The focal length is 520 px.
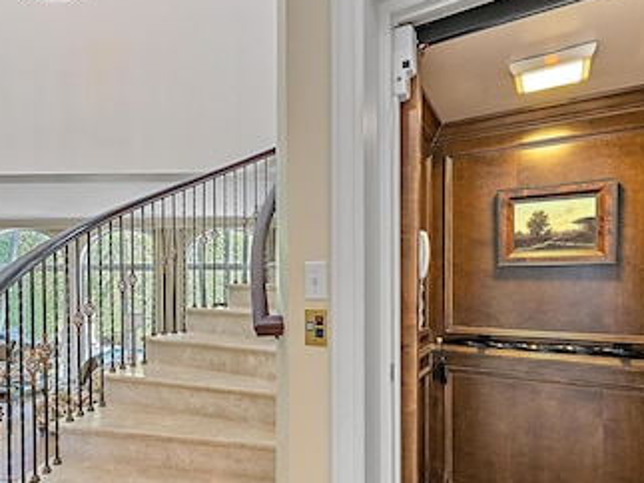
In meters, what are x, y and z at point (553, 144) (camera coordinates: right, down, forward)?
(1.05, -0.44, 2.85)

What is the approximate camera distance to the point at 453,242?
3.03m

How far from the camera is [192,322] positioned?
3282 mm

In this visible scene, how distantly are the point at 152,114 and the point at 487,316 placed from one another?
3.33m

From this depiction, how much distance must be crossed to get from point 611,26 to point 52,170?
13.7 ft

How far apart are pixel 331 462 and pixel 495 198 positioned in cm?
186

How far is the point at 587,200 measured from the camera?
2768mm

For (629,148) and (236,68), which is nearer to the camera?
(629,148)

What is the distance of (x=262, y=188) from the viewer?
5.32 meters

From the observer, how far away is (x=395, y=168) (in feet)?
5.54

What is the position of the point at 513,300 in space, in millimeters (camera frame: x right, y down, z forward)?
(913, 313, 2876)

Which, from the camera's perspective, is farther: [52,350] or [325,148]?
[52,350]

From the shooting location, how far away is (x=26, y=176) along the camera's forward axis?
4.57m

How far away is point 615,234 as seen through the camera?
2.71m

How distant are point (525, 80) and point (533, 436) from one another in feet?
5.40

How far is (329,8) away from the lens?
1.57m

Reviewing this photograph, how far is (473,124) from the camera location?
2.98m

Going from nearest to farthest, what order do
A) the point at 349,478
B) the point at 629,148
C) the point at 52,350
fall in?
the point at 349,478 → the point at 52,350 → the point at 629,148

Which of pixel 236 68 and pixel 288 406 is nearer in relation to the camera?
pixel 288 406

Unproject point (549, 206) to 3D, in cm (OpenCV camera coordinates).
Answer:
(104, -15, 283)

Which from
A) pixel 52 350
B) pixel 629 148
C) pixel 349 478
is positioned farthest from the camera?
pixel 629 148

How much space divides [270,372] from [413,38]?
170 cm

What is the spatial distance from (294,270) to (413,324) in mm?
463
